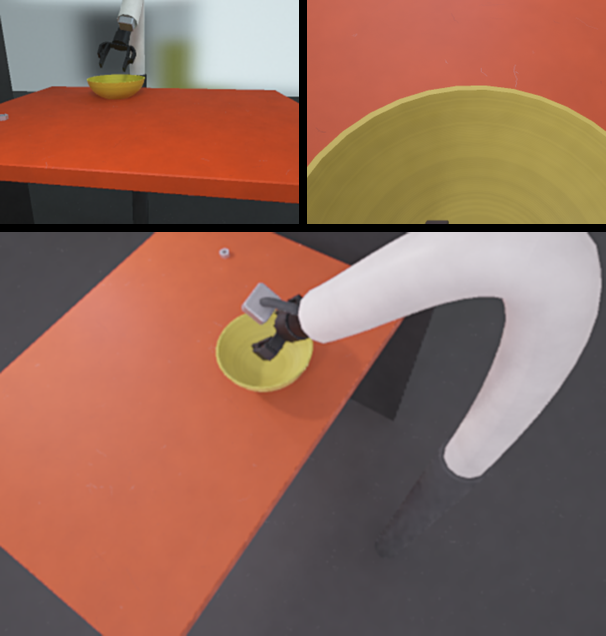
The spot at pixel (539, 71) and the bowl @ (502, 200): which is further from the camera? The spot at pixel (539, 71)
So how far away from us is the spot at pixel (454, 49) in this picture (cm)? 29.6 centimetres
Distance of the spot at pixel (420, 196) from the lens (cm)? 21.1 centimetres
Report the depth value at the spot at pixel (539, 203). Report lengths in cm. 21.3 centimetres
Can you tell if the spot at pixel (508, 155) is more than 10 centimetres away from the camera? Yes
